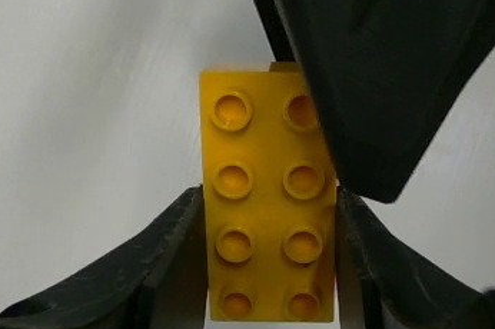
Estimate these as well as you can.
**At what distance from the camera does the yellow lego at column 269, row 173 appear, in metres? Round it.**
around 0.13 metres

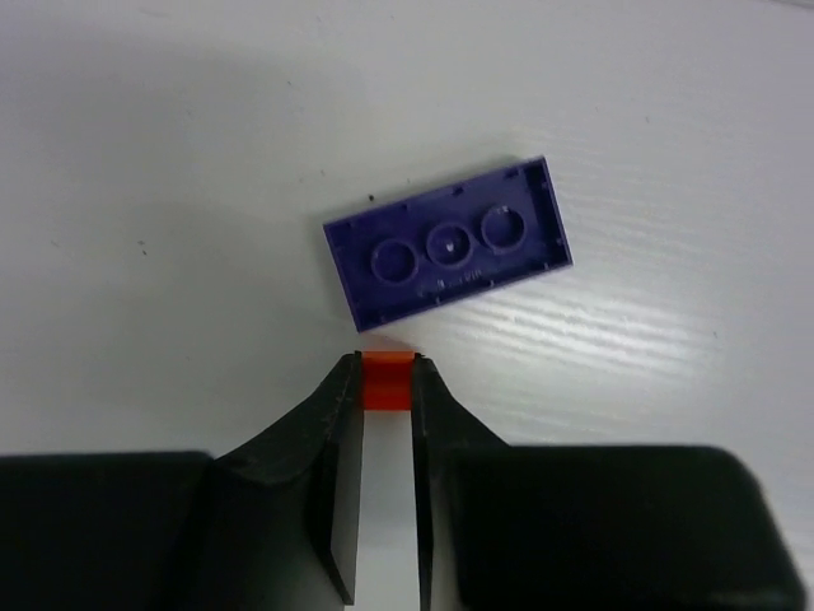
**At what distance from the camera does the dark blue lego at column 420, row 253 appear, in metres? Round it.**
around 0.14 metres

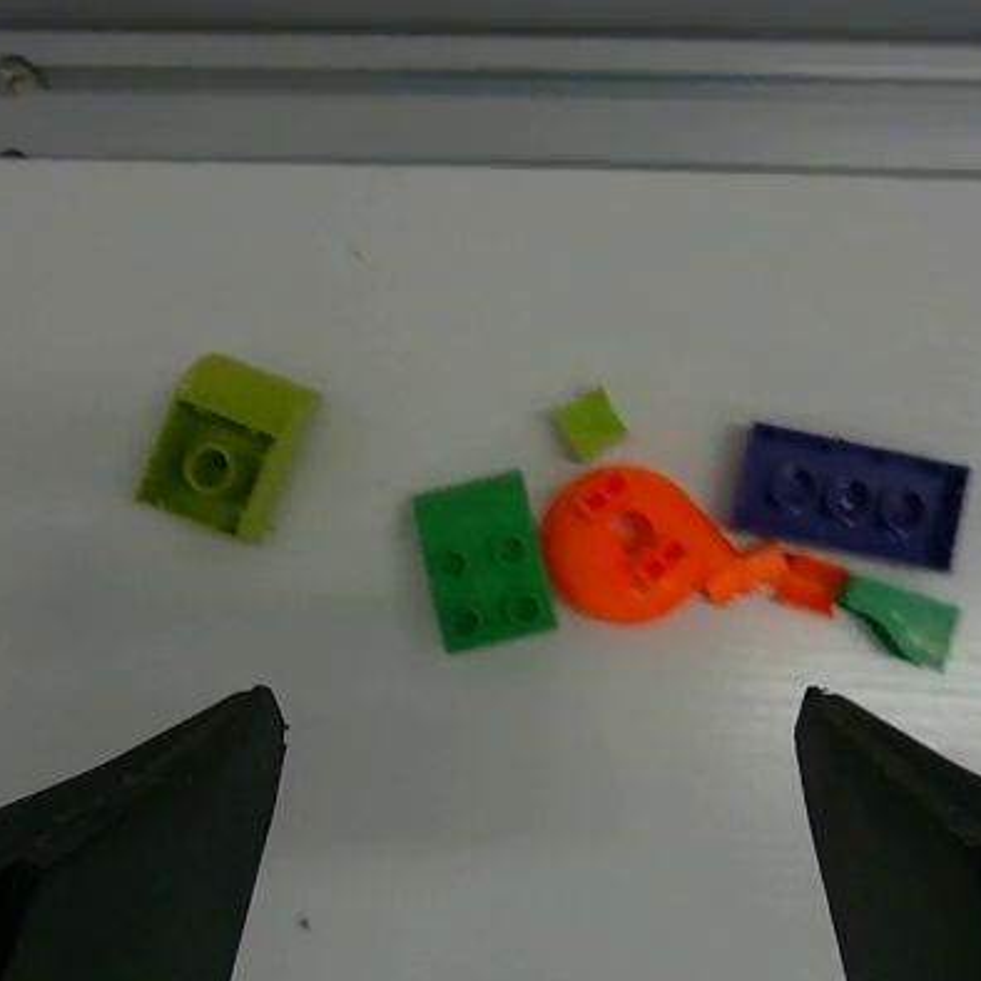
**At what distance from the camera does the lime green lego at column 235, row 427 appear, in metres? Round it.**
around 0.27 metres

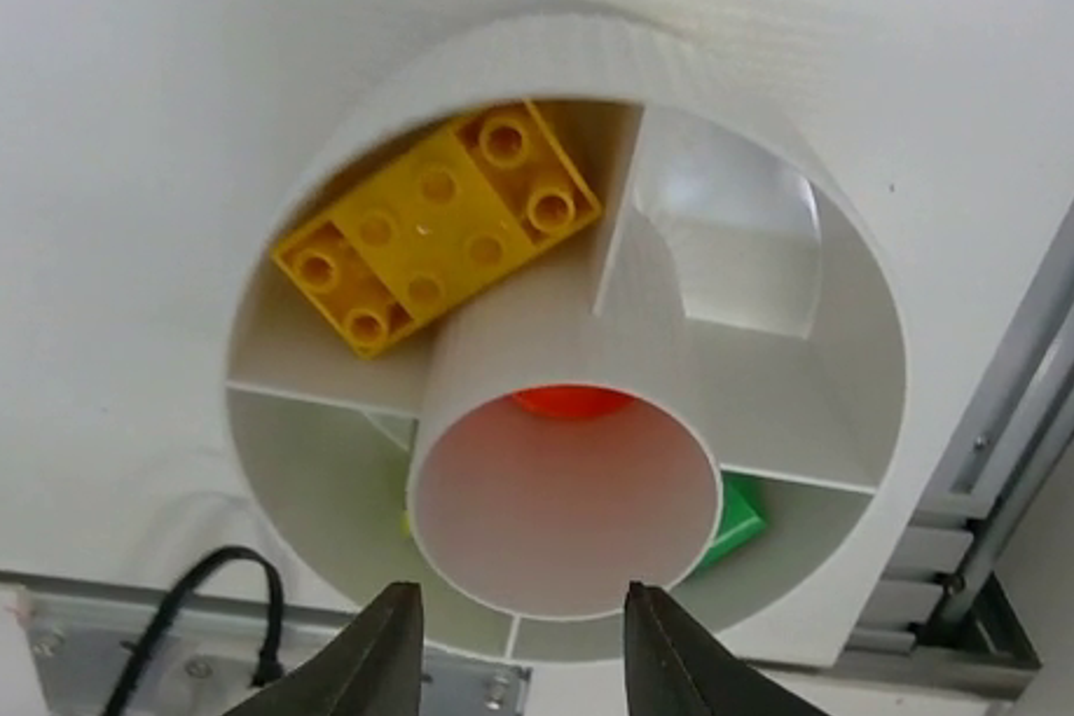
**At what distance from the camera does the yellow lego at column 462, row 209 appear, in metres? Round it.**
around 0.19 metres

